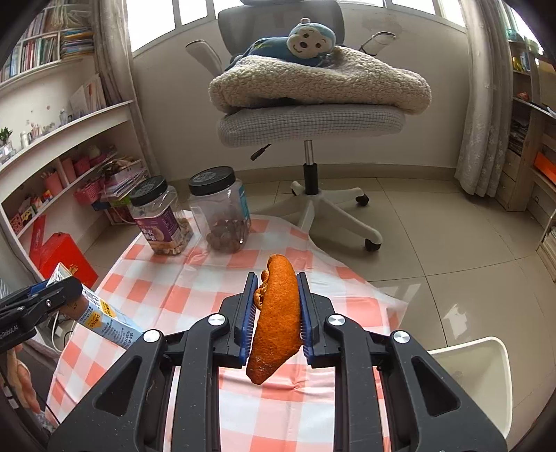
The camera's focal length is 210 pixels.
Out of point (122, 270) and point (308, 218), which is closer in?
That's point (122, 270).
What is the distance between the camera and point (310, 320)?
Depth: 7.9 cm.
I'm trying to tell which is farther from the camera, point (265, 357) or point (442, 350).
It's point (442, 350).
please estimate depth for point (194, 395)
Point (194, 395) sits about 4.1 cm away.
Give me the range from the camera to point (242, 57).
Depth: 50.9 cm.
Say how far point (242, 57) is from point (194, 395).
About 74.6 cm.
